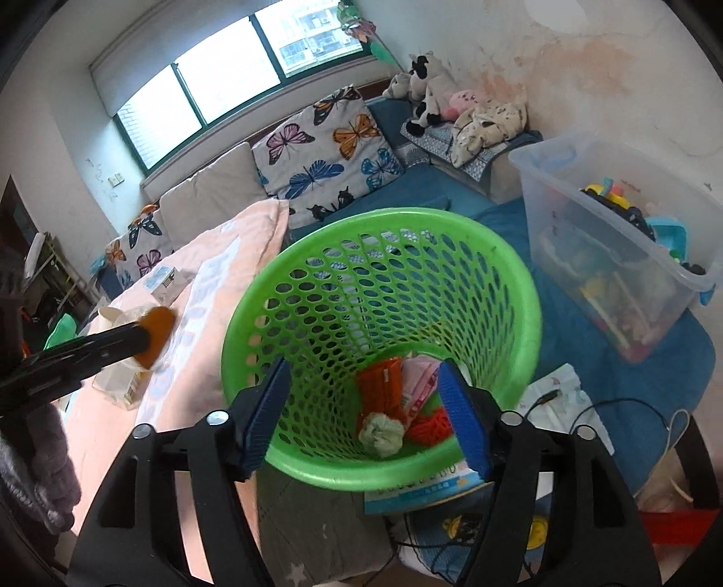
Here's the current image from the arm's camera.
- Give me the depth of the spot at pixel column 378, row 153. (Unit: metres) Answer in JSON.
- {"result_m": 1.096}
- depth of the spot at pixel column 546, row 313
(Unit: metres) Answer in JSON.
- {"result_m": 0.450}
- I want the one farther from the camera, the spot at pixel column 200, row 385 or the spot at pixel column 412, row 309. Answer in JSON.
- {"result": "spot at pixel column 412, row 309"}
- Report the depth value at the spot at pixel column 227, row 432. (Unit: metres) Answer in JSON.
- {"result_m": 0.067}
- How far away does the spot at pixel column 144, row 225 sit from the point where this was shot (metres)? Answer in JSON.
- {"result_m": 1.078}
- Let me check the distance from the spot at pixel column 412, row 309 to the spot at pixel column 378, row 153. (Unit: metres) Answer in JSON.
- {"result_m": 0.945}
